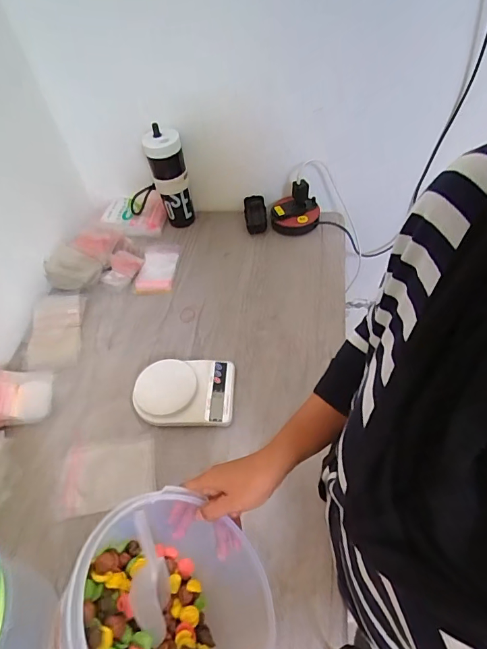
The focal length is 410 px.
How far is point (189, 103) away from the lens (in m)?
0.971

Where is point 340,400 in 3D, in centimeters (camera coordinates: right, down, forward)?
(11.6, 9.1, 49.3)

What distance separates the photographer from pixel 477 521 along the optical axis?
8.34 inches

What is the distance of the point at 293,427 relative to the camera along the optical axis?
49.2 centimetres

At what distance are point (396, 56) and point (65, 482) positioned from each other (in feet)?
3.273

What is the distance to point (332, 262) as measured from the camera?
946mm

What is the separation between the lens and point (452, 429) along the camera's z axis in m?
0.229

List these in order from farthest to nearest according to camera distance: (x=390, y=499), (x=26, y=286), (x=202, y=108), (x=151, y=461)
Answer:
(x=26, y=286)
(x=202, y=108)
(x=151, y=461)
(x=390, y=499)

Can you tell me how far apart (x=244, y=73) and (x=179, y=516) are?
2.974 ft

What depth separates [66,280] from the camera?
938 mm

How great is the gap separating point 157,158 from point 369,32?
0.479m

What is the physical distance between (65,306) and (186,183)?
0.406m

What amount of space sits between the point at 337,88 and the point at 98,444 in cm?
79.0

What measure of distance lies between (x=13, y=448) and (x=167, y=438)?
0.837 feet

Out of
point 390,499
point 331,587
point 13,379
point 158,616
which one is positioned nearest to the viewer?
point 390,499

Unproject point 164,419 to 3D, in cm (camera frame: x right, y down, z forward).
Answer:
(-13.8, 16.7, 72.2)

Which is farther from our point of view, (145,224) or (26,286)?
(26,286)

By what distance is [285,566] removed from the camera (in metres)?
0.593

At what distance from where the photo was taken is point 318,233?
1008mm

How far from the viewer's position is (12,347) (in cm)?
131.0

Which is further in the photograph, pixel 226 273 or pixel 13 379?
pixel 226 273

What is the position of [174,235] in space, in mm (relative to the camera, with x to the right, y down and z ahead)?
(-178, -231, 1066)

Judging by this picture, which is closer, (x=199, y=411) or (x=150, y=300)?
(x=199, y=411)
